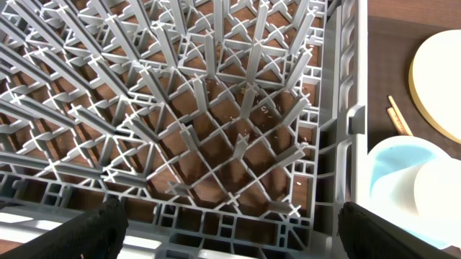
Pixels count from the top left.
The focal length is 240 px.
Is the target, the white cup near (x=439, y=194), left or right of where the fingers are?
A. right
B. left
A.
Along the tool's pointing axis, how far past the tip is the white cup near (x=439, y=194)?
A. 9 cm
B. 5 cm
A.
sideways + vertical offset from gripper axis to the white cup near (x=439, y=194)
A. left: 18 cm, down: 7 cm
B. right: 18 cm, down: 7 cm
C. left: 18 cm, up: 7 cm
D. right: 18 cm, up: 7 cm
B.
